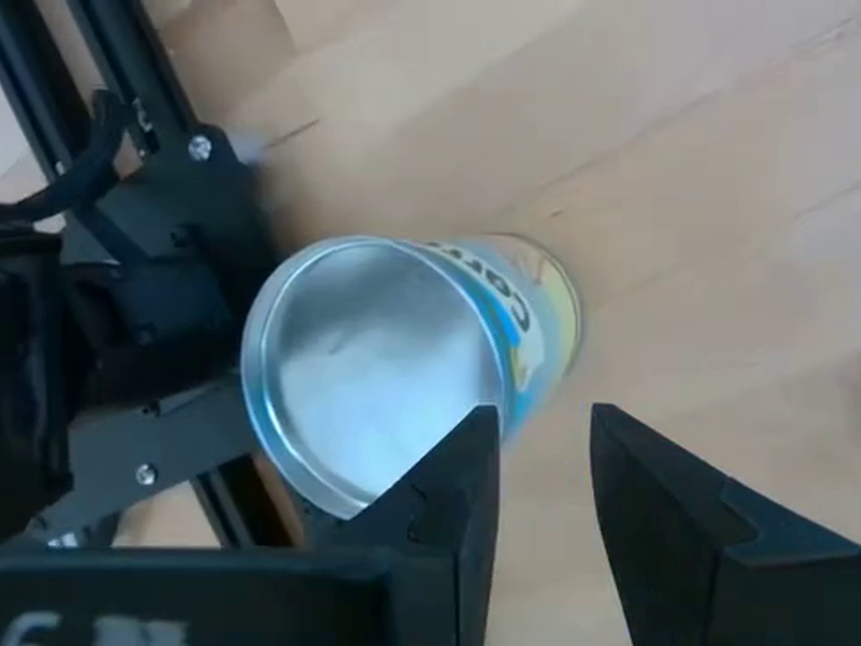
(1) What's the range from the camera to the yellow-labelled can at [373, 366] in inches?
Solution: 5.7 inches
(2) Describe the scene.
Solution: A metal can with a colourful label stands on a light wooden surface, with its bare silver end facing the camera. Black metal equipment with bolts is on the left. The gripper's two black jaws reach in from the bottom.
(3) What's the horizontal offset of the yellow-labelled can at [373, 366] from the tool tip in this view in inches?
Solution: 1.5 inches to the left
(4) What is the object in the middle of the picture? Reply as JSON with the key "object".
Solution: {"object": "can"}
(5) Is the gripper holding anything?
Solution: No, the gripper's jaws are open with nothing held between them.
